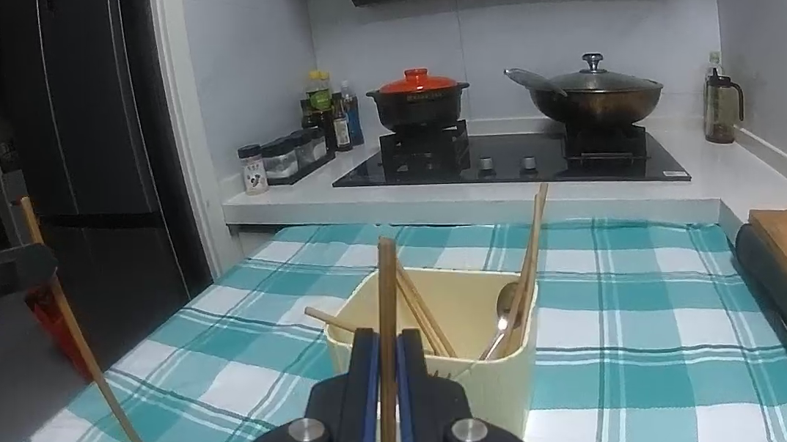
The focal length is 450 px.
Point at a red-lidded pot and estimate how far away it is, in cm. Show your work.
Location: (422, 99)
Edge pixels: (376, 103), (460, 94)
Size in pixels = √((460 − 376)² + (103 − 94)²) = 84 px
Real size ≈ 20.0 cm
Depth = focal length × real size / size in pixels = 450 × 20.0 / 84 = 107.1 cm
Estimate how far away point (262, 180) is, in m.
1.02
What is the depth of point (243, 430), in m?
0.41
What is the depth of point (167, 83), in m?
0.84
